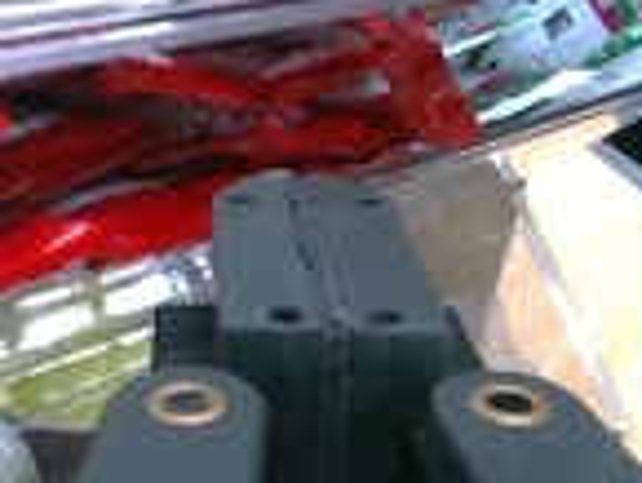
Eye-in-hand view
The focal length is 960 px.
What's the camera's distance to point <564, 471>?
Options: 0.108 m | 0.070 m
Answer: 0.070 m
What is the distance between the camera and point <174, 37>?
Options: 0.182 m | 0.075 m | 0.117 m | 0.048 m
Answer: 0.117 m
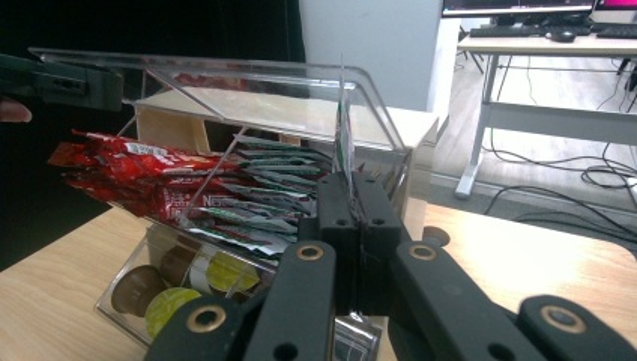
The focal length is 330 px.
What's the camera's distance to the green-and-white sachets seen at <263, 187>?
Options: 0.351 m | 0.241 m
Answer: 0.241 m
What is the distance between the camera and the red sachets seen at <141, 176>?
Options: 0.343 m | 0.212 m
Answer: 0.212 m
